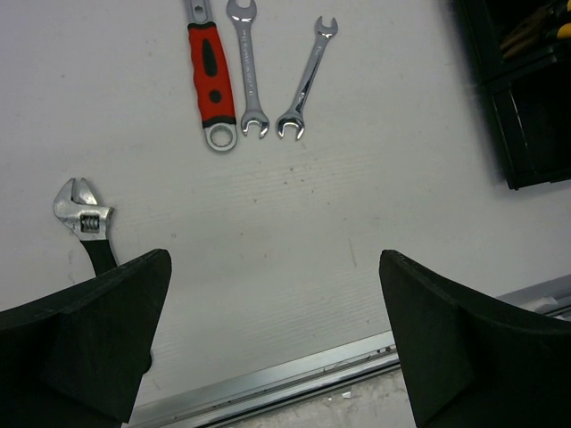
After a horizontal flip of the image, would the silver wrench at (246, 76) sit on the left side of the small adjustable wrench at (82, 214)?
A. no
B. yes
B
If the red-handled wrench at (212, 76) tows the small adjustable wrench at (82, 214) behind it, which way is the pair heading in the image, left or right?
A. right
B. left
A
